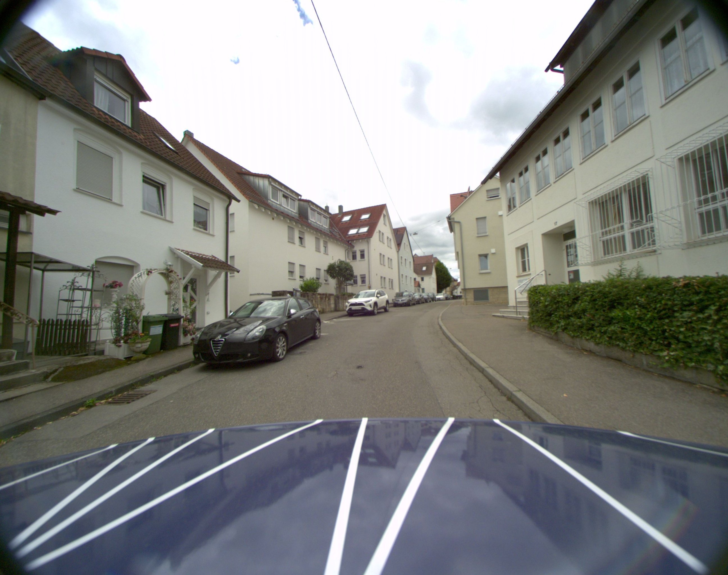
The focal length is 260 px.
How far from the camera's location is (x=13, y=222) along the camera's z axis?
453 centimetres

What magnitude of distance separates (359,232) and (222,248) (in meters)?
19.3

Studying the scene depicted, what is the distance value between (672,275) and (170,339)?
12244 millimetres

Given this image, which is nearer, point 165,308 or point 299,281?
point 165,308

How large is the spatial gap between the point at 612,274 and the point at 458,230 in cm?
1381

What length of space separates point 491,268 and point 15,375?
21.9 metres

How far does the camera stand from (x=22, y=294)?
210 inches

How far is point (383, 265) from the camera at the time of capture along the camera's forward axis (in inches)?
1220

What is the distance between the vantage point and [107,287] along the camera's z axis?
6984 mm

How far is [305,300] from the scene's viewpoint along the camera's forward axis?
16.1m

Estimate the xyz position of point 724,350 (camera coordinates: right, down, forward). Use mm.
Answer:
(3944, 662, 2805)

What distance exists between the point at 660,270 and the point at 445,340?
211 inches

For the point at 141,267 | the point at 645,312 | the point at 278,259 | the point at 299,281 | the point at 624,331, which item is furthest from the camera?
the point at 299,281

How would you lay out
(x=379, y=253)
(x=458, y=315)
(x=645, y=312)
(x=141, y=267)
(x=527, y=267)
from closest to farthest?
(x=645, y=312), (x=141, y=267), (x=527, y=267), (x=458, y=315), (x=379, y=253)

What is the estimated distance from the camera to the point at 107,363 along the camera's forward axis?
5.47 meters

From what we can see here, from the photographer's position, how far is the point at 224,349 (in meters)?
4.92

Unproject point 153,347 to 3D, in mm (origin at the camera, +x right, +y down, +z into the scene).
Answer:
(-5065, 1352, 6098)

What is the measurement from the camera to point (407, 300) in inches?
996

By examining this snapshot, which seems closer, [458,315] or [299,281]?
[458,315]

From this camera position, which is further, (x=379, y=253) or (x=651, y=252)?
(x=379, y=253)

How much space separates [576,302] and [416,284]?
1734 inches

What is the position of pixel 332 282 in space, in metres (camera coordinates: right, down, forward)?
(-3.11, -0.75, 24.51)

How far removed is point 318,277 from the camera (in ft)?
74.1
